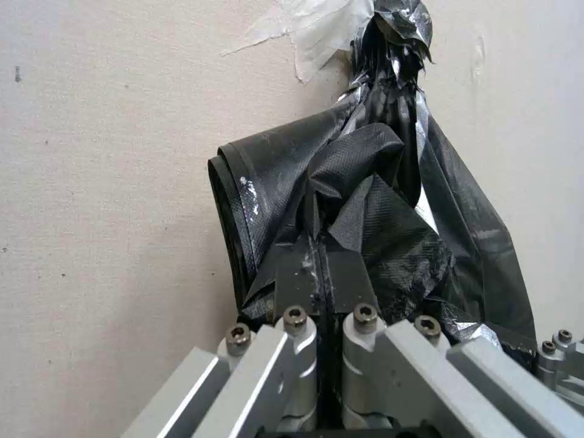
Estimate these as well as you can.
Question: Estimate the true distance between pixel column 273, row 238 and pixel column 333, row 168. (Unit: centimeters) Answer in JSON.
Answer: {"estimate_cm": 4.3}

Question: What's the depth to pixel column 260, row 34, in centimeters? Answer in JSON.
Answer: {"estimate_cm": 22.1}

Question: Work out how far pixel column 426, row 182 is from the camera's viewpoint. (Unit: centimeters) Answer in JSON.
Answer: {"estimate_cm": 18.4}

